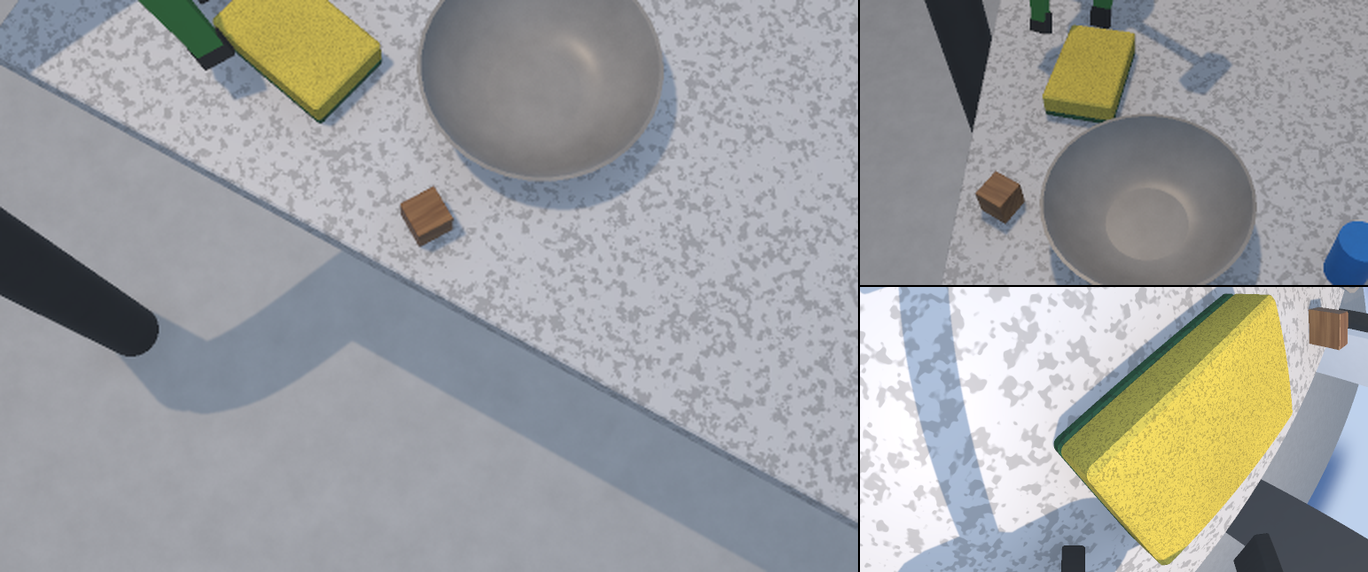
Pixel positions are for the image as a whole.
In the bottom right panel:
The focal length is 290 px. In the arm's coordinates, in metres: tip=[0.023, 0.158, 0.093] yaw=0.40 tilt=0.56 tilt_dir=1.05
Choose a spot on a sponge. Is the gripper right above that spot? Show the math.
Sponge: pixel (1186, 424)
Spot straight below the gripper: (1146, 534)
Offset right in the picture ≈ -0.009 m, after correcting for the viewing angle (in raw pixels, the point is right of the landing spot)
Offset up in the picture ≈ 0.066 m
Picture right, in the arm's axes = (cos(yaw), sin(yaw)) = (cos(0.40), sin(0.40)) = (0.921, 0.389)
Picture up, in the arm's axes = (-sin(yaw), cos(yaw)) = (-0.389, 0.921)
Move = offset right · picture right + offset up · picture up = -0.009 · (0.921, 0.389) + 0.066 · (-0.389, 0.921) = (-0.034, 0.057) m
New position = tip + move = (0.023, 0.158) + (-0.034, 0.057) = (-0.011, 0.215) m
Distance to move = √((-0.034)² + 0.057²) = 0.066 m
Lined up (within 0.02 m)? 0.066 ≥ 0.02, so no
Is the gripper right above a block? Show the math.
Block: pixel (1328, 328)
Spot straight below the gripper: (1146, 534)
Offset right in the picture ≈ 0.169 m
Offset up in the picture ≈ 0.123 m
Picture right, in the arm's axes = (cos(yaw), sin(yaw)) = (cos(0.40), sin(0.40)) = (0.921, 0.389)
Picture up, in the arm's axes = (-sin(yaw), cos(yaw)) = (-0.389, 0.921)
Move = offset right · picture right + offset up · picture up = 0.169 · (0.921, 0.389) + 0.123 · (-0.389, 0.921) = (0.108, 0.179) m
New position = tip + move = (0.023, 0.158) + (0.108, 0.179) = (0.131, 0.337) m
Distance to move = √(0.108² + 0.179²) = 0.209 m
Lined up (within 0.02 m)? 0.209 ≥ 0.02, so no
